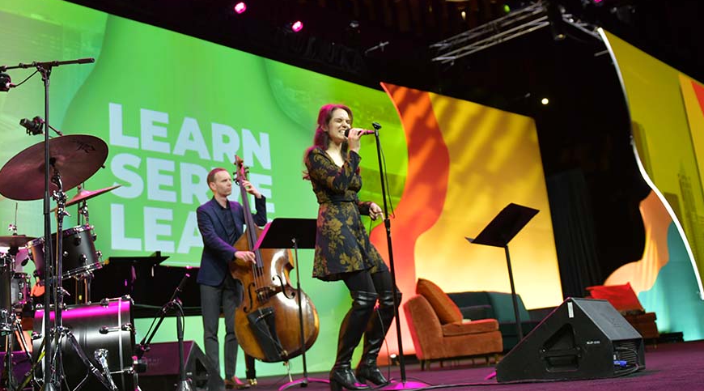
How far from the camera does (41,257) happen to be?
3974mm

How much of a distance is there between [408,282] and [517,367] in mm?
5544

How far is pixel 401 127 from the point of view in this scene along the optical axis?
9822 mm

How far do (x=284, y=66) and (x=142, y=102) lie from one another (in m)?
2.05

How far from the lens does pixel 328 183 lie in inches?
151

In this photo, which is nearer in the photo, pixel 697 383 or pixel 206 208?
pixel 697 383

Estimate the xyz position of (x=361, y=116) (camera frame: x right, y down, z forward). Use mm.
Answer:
(109, -951, 9206)

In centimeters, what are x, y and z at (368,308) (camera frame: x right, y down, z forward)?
(8, 57, 386)

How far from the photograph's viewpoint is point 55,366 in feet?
11.1

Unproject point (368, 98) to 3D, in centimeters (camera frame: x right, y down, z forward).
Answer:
(20, -121, 946)

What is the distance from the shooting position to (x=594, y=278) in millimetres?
11645

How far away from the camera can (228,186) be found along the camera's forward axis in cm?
602

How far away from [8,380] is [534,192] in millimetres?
9001

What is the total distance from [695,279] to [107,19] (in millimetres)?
8909

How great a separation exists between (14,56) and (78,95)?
2.07ft

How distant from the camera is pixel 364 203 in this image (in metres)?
4.27

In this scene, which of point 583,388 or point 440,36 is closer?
point 583,388

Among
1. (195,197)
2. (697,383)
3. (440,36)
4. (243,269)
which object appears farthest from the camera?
(440,36)

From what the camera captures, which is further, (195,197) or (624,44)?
(624,44)

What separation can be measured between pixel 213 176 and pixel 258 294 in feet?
3.83

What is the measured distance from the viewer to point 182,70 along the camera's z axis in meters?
7.53

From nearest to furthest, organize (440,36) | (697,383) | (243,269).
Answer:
1. (697,383)
2. (243,269)
3. (440,36)

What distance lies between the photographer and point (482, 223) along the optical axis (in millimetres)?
10648
